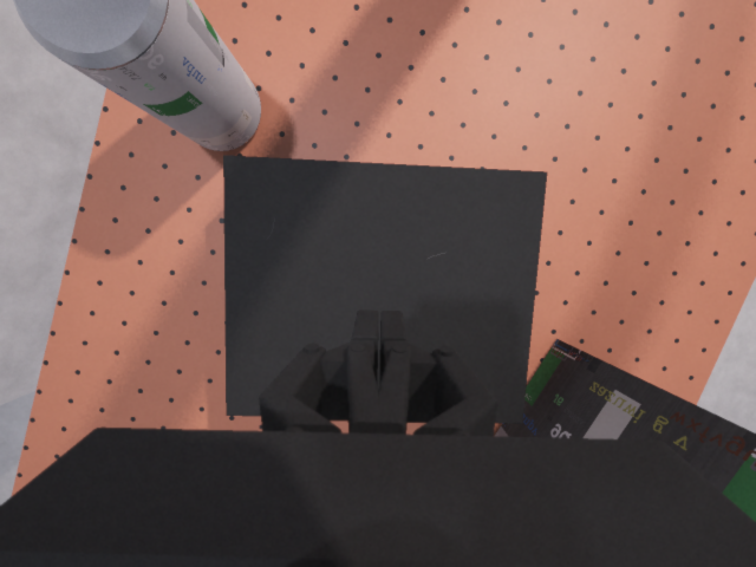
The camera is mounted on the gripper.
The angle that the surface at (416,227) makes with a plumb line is 90 degrees.
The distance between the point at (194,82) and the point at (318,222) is 9.8 centimetres.
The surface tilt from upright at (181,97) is 0 degrees.
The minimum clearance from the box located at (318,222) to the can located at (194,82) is 2.5 centimetres.
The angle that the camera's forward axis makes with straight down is 6 degrees.
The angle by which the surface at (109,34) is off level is 0 degrees.
